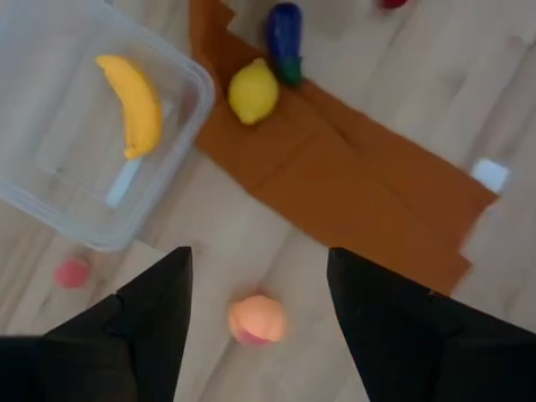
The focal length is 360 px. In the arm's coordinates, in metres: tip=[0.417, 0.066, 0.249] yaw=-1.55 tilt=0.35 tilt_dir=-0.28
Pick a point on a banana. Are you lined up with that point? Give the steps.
Banana: pixel (135, 91)
Going straight down, the gripper lands at: (213, 220)
Offset right in the image ≈ -0.070 m
Offset up in the image ≈ 0.114 m
Image right, in the arm's axes = (cos(yaw), sin(yaw)) = (cos(-1.55), sin(-1.55)) = (0.021, -1.000)
Image up, in the arm's axes = (-sin(yaw), cos(yaw)) = (1.000, 0.021)
Move = offset right × image right + offset up × image up = -0.070 × (0.021, -1.000) + 0.114 × (1.000, 0.021) = (0.113, 0.072) m
Goal = tip + move = (0.417, 0.066) + (0.113, 0.072) = (0.530, 0.138) m
Length of the move = √(0.113² + 0.072²) = 0.134 m
Lined up (within 0.02 m)? 0.134 ≥ 0.02, so no
